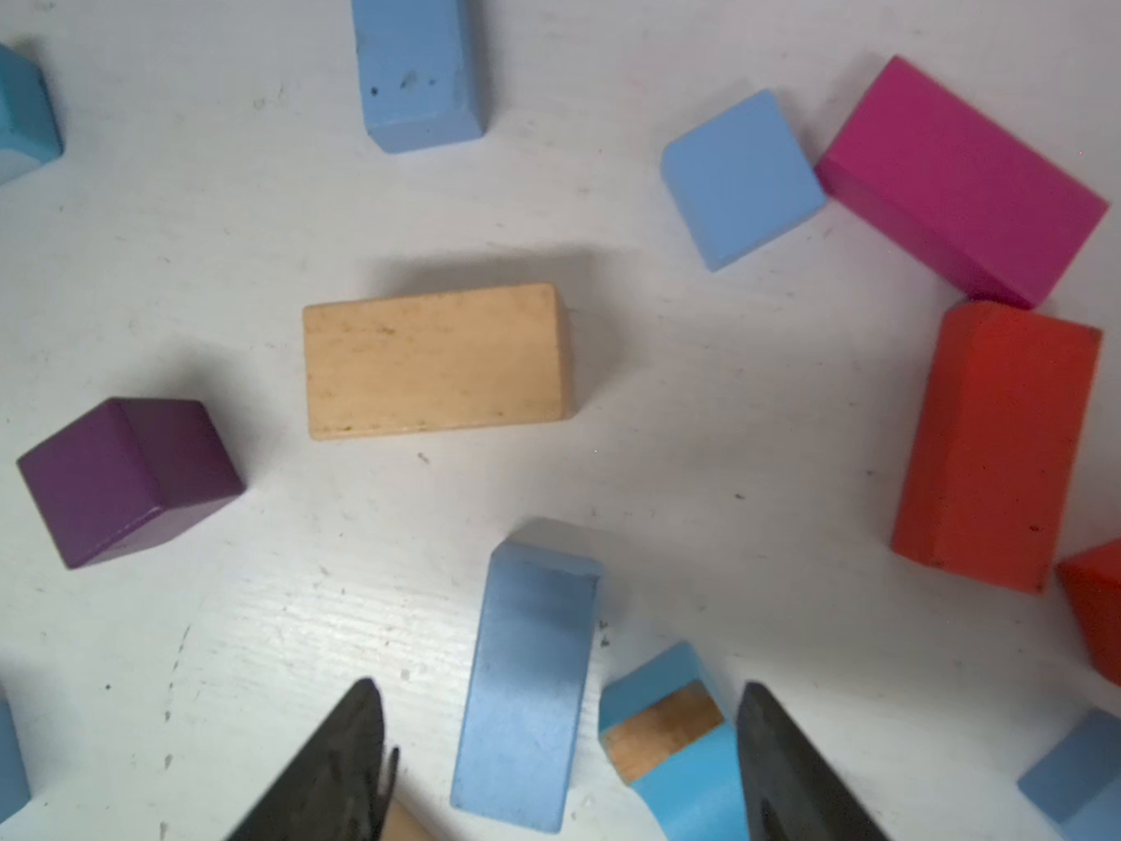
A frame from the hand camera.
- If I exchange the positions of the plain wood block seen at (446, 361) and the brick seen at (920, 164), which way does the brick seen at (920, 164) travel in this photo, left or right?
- Left
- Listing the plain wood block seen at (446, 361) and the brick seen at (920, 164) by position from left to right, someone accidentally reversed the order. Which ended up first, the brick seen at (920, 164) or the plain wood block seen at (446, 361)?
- The brick
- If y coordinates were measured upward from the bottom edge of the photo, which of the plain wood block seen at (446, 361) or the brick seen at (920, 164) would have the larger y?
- The brick
